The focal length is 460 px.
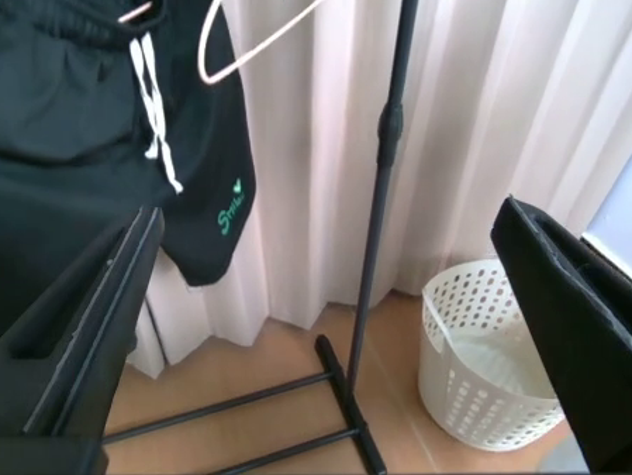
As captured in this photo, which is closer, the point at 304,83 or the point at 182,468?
the point at 304,83

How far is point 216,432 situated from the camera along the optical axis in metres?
1.14

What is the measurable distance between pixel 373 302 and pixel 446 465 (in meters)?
0.48

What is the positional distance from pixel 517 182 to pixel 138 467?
119.9 cm

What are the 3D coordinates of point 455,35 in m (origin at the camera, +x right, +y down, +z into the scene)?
(0.269, -0.392, 0.909)

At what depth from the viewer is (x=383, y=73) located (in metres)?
0.92

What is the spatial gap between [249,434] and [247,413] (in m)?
0.06

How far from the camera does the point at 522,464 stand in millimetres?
1127

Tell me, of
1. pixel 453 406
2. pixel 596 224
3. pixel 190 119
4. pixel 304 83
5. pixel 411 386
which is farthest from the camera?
pixel 596 224

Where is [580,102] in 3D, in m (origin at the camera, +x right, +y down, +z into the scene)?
(0.638, -0.328, 1.144)

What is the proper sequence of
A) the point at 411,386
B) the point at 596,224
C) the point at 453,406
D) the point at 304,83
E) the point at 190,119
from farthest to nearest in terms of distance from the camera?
the point at 596,224, the point at 411,386, the point at 453,406, the point at 304,83, the point at 190,119

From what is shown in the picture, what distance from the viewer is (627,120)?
1264 millimetres

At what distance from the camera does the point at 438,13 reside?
2.740 feet

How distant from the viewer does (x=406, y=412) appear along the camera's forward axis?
121.0 centimetres

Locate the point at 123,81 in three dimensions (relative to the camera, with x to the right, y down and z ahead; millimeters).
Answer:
(-198, -160, 462)

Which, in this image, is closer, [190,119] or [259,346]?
[190,119]

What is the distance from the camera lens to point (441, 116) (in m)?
1.05

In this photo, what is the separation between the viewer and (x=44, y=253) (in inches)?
17.16

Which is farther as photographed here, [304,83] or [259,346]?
[259,346]

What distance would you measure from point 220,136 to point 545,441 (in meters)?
1.09

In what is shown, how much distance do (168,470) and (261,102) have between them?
2.817 ft

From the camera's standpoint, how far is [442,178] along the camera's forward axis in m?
1.17

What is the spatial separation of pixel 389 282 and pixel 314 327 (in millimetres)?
261
